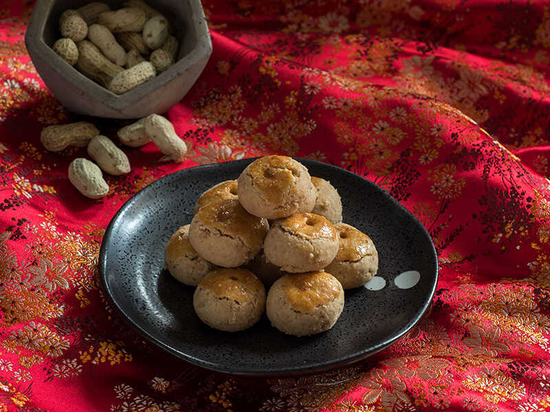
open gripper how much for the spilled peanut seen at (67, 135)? The width across the spilled peanut seen at (67, 135) works out to 1.4 cm.
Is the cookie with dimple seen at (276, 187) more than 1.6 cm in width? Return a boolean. true
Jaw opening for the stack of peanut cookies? The width of the stack of peanut cookies is 10.1 cm.
